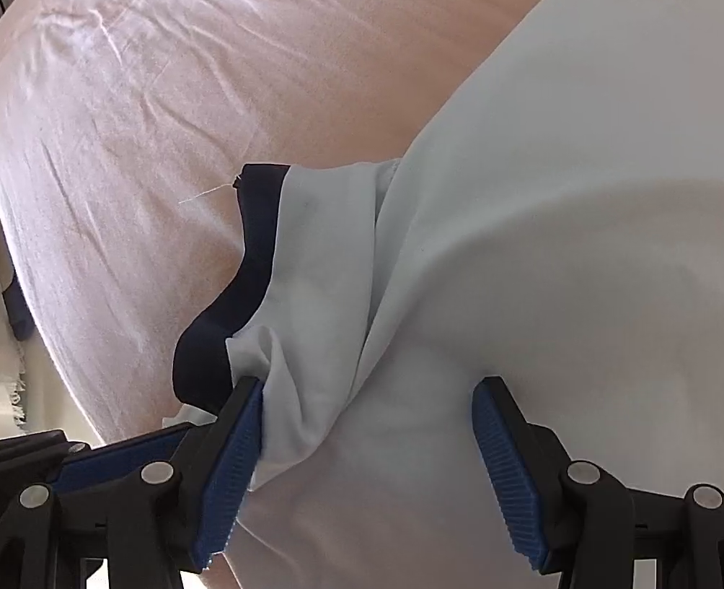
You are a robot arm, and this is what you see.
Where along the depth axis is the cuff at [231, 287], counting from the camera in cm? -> 14.1
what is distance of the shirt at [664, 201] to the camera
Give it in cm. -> 10.2
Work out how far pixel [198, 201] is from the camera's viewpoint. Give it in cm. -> 18.0
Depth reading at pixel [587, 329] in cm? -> 10.7
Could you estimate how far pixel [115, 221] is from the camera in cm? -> 19.7
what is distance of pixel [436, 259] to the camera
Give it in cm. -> 12.0
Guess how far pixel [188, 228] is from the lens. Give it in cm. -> 17.8
